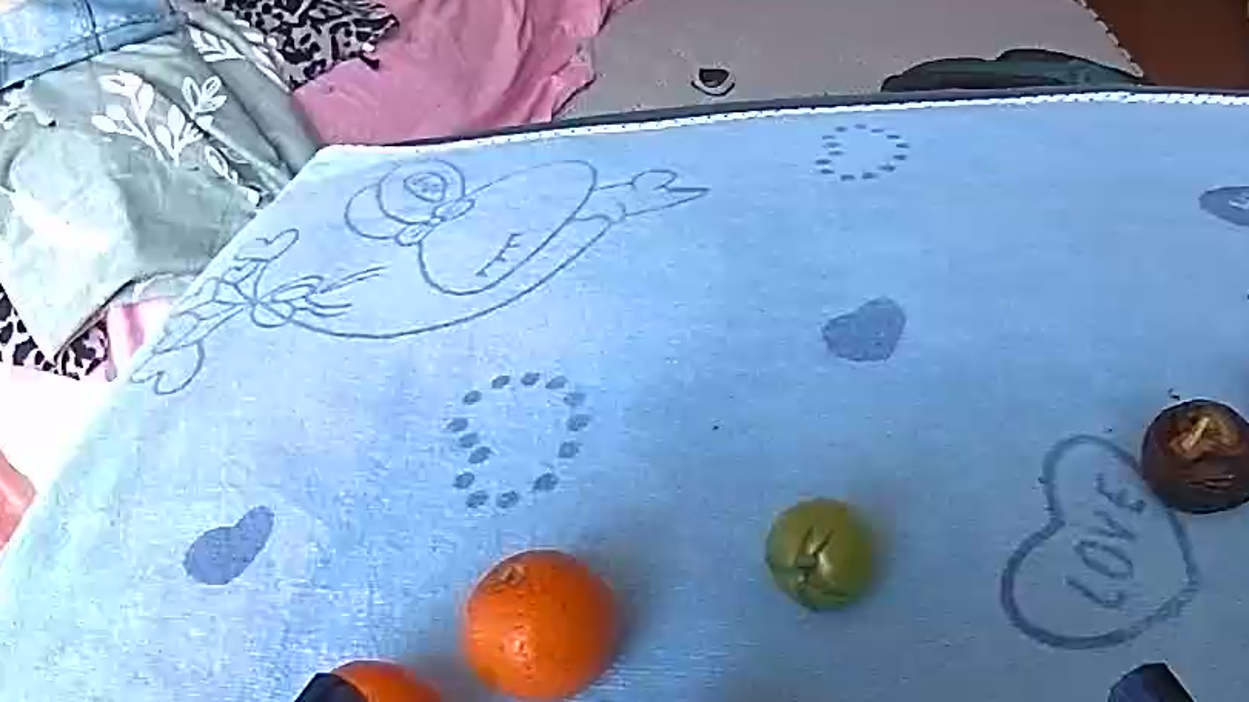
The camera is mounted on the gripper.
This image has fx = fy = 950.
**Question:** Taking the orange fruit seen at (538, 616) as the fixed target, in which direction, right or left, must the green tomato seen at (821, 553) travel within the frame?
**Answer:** left

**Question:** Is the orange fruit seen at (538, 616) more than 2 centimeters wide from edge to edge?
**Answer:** yes

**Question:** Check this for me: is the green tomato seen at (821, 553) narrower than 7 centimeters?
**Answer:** yes

